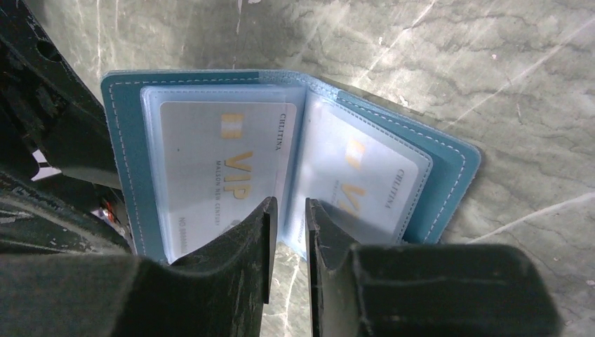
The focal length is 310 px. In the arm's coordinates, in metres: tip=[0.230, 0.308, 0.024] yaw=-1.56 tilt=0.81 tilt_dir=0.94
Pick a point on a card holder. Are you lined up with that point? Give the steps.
Card holder: at (430, 154)
Spot straight below the gripper: (301, 199)
Offset right in the picture ≈ 0.057 m
Offset up in the picture ≈ 0.038 m
Picture right, in the arm's axes = (cos(yaw), sin(yaw)) = (cos(-1.56), sin(-1.56)) = (0.011, -1.000)
Picture up, in the arm's axes = (-sin(yaw), cos(yaw)) = (1.000, 0.011)
Move = offset right × picture right + offset up × picture up = 0.057 × (0.011, -1.000) + 0.038 × (1.000, 0.011) = (0.039, -0.057) m
Goal = tip + move = (0.230, 0.308) + (0.039, -0.057) = (0.269, 0.251) m
Length of the move = √(0.039² + (-0.057)²) = 0.069 m
Lined up (within 0.02 m)? 0.069 ≥ 0.02, so no
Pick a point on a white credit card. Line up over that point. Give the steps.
White credit card: at (228, 140)
Spot straight below the gripper: (301, 199)
Offset right in the picture ≈ -0.014 m
Offset up in the picture ≈ 0.036 m
Picture right, in the arm's axes = (cos(yaw), sin(yaw)) = (cos(-1.56), sin(-1.56)) = (0.011, -1.000)
Picture up, in the arm's axes = (-sin(yaw), cos(yaw)) = (1.000, 0.011)
Move = offset right × picture right + offset up × picture up = -0.014 × (0.011, -1.000) + 0.036 × (1.000, 0.011) = (0.036, 0.014) m
Goal = tip + move = (0.230, 0.308) + (0.036, 0.014) = (0.266, 0.322) m
Length of the move = √(0.036² + 0.014²) = 0.039 m
Lined up already (within 0.02 m)? 0.039 ≥ 0.02, so no
